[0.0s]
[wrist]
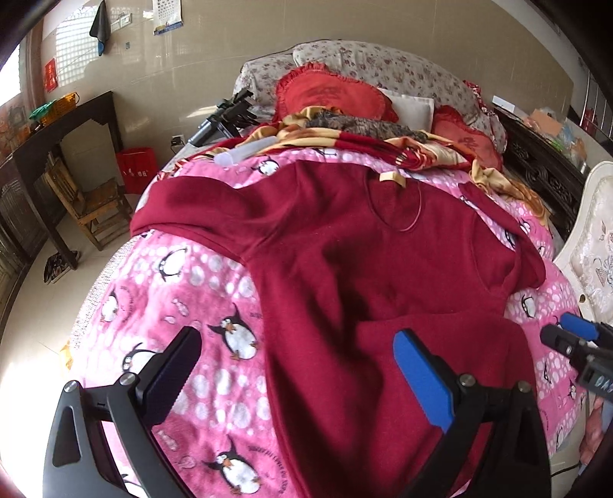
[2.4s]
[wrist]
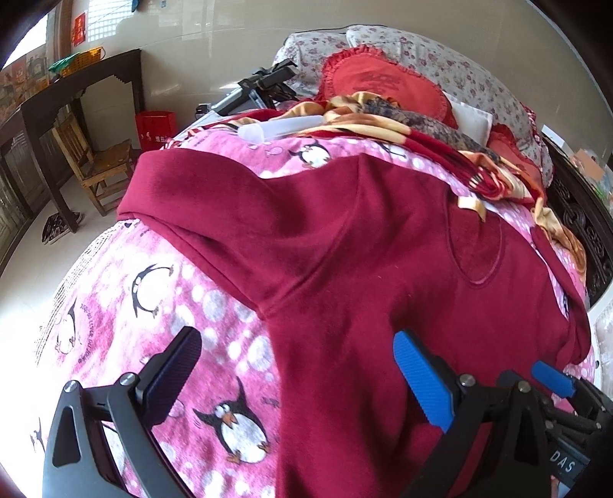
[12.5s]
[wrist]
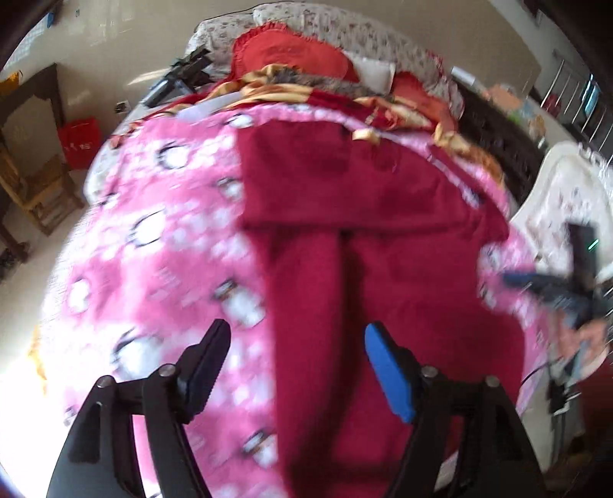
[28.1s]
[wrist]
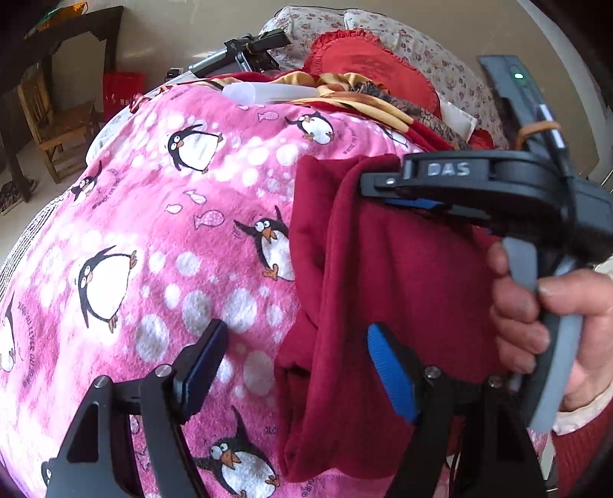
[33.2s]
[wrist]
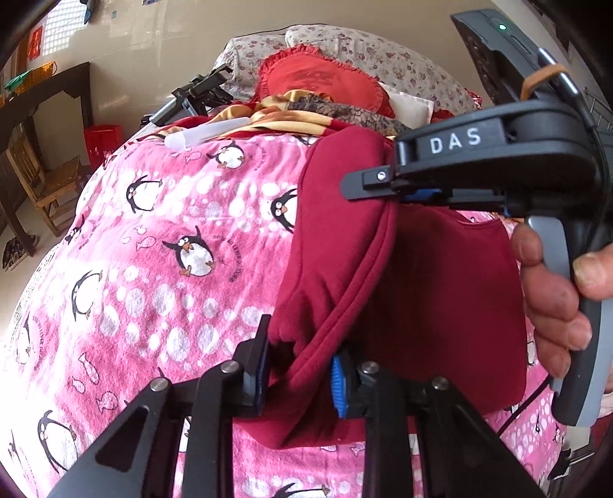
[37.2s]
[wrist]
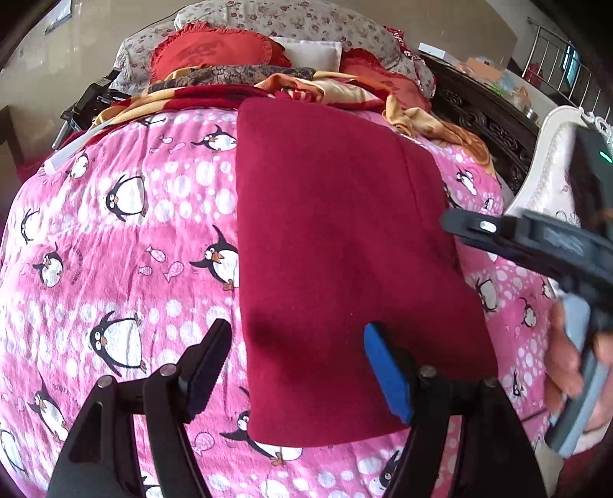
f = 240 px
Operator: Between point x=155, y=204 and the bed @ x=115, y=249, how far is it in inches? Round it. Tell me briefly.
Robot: Straight-line distance, the bed @ x=115, y=249 to point x=155, y=204: 2 inches.
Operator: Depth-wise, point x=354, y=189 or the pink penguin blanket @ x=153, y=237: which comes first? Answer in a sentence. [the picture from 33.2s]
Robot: Of point x=354, y=189 and the pink penguin blanket @ x=153, y=237, the camera is closer to point x=354, y=189.
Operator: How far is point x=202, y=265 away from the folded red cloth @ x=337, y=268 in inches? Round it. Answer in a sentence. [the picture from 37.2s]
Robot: Point x=202, y=265 and the folded red cloth @ x=337, y=268 are 5 inches apart.
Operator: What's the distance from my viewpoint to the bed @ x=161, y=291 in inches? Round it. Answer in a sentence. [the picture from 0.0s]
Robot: The camera is separated from the bed @ x=161, y=291 by 10 inches.
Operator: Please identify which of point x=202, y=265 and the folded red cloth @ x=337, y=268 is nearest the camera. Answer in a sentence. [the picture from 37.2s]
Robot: Between point x=202, y=265 and the folded red cloth @ x=337, y=268, the one more in the foreground is the folded red cloth @ x=337, y=268.
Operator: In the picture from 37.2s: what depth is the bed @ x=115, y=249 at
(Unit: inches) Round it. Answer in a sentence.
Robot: Along the camera's viewing axis, the bed @ x=115, y=249 is 7 inches out.
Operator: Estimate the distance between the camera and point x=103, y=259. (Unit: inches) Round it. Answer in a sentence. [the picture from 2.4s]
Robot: Point x=103, y=259 is at a depth of 7 inches.
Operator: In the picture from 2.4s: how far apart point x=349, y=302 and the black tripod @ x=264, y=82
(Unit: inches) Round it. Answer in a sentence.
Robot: The segment joining point x=349, y=302 and the black tripod @ x=264, y=82 has a length of 19 inches.
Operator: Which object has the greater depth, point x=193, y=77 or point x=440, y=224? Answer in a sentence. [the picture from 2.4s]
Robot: As for point x=193, y=77 and point x=440, y=224, the farther away is point x=193, y=77.
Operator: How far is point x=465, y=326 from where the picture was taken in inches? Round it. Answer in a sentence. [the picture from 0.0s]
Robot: The z-distance from the camera to point x=465, y=326 is 8 inches.
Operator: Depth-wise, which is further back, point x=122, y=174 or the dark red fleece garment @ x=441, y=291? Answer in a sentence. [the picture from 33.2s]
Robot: Of point x=122, y=174 and the dark red fleece garment @ x=441, y=291, the more distant from the viewpoint is point x=122, y=174.
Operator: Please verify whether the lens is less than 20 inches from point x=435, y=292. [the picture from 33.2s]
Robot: yep
